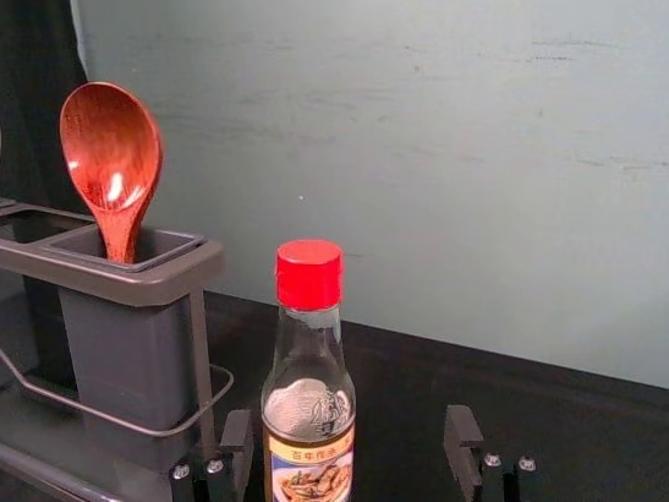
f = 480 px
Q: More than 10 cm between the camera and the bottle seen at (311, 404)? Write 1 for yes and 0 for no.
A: 1
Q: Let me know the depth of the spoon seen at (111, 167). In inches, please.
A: roughly 10.1 in
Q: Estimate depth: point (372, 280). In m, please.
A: roughly 0.818 m
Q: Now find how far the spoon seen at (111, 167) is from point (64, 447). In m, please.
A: roughly 0.191 m
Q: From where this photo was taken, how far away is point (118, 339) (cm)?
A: roughly 22.7 cm
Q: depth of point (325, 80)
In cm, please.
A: roughly 73.1 cm
